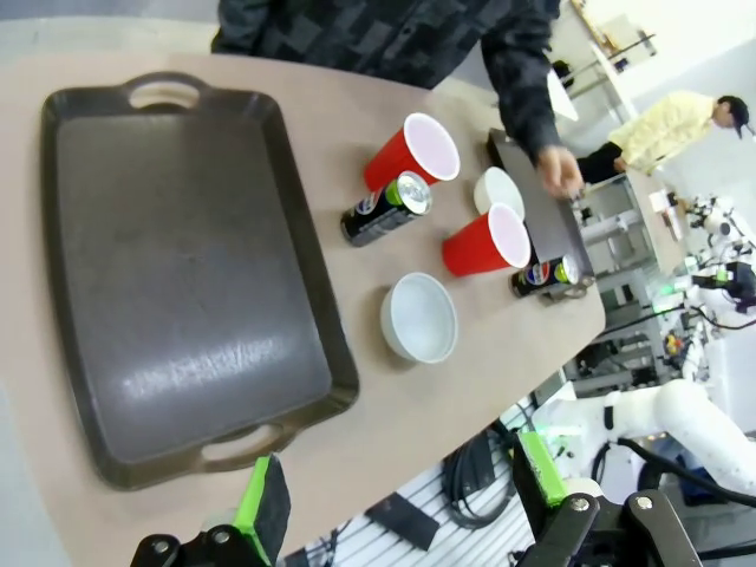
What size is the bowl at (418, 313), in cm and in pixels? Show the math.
Real span: about 11.1 cm
Opposite edges: (419, 273), (419, 362)
Span in pixels = 362 - 273 = 89 px
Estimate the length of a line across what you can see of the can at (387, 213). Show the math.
Real span: about 4.7 cm
Opposite edges: (376, 191), (395, 228)
Span in pixels = sqrt((395 - 376)^2 + (228 - 191)^2) = 42 px
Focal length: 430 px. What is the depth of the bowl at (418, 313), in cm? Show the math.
Depth = focal length * real span / span in pixels = 430 * 11.1 / 89 = 53.6 cm
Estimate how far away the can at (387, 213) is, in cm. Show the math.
Depth = focal length * real span / span in pixels = 430 * 4.7 / 42 = 48.1 cm
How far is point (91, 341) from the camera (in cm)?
31.6
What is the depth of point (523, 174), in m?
0.92
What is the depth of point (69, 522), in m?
0.25
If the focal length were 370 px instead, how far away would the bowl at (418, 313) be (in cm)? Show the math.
Depth = focal length * real span / span in pixels = 370 * 11.1 / 89 = 46.1 cm
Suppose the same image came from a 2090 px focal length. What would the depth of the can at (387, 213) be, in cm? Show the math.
Depth = focal length * real span / span in pixels = 2090 * 4.7 / 42 = 233.9 cm
